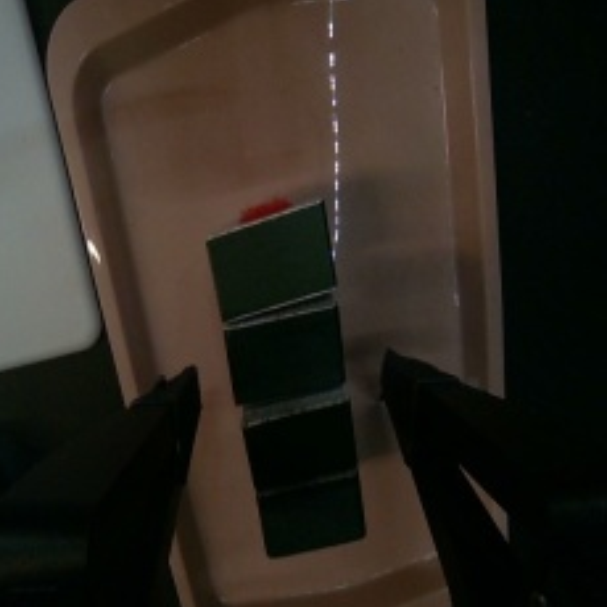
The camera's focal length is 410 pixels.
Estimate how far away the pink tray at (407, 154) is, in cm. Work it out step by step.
Physical span ≈ 16.3 cm
Edges: (110, 332), (500, 310)
Span in the image = sqrt((500 - 110)^2 + (332 - 310)^2) = 391 px
Depth = focal length * physical span / span in the image = 410 * 16.3 / 391 = 17.1 cm
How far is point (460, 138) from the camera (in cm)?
16.3
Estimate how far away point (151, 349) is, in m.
0.180
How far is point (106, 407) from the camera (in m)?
0.186
